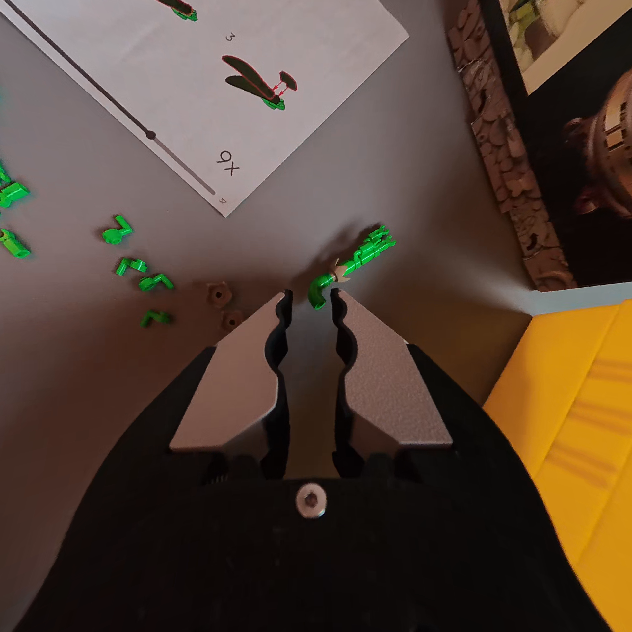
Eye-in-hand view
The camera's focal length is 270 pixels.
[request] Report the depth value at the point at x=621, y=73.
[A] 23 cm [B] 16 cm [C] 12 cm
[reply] [C] 12 cm
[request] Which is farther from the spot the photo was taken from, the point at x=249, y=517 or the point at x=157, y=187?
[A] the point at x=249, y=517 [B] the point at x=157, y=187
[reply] [B] the point at x=157, y=187
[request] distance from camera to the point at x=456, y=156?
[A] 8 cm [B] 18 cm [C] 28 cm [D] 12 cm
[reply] [B] 18 cm
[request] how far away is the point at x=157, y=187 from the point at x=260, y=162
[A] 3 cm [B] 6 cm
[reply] [B] 6 cm
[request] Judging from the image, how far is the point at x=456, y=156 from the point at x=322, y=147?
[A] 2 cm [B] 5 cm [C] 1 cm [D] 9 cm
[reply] [D] 9 cm
